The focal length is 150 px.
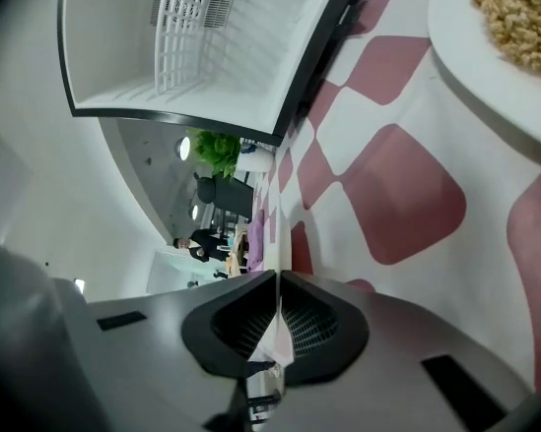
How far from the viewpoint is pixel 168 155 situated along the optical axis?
127.87 inches

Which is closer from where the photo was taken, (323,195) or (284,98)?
(323,195)

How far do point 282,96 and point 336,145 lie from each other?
0.392 ft

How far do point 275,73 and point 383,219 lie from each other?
0.727 ft

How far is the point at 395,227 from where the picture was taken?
0.234ft

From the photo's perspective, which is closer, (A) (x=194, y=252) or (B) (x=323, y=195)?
(B) (x=323, y=195)

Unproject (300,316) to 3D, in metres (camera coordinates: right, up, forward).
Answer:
(0.018, -0.065, 0.087)

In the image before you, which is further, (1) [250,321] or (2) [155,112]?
(2) [155,112]

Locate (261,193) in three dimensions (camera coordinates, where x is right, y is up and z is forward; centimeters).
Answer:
(-2.9, 7.3, 47.4)

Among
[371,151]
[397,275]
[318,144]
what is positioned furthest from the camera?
[318,144]

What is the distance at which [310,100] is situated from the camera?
197mm

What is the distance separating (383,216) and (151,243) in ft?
12.800

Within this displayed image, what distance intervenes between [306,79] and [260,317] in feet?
0.867

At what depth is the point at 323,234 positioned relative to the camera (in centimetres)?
14.2

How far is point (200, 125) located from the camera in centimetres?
20.1

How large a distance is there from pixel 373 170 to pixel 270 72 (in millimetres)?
191

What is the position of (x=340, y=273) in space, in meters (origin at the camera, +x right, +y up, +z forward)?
(0.056, -0.048, 0.112)

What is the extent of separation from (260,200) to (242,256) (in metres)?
1.064

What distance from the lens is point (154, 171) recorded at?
2976 mm

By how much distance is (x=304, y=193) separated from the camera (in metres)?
0.192

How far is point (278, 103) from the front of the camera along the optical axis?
186mm

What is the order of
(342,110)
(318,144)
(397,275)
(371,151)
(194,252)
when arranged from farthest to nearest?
(194,252) > (318,144) > (342,110) > (371,151) > (397,275)

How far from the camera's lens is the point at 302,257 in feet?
0.582
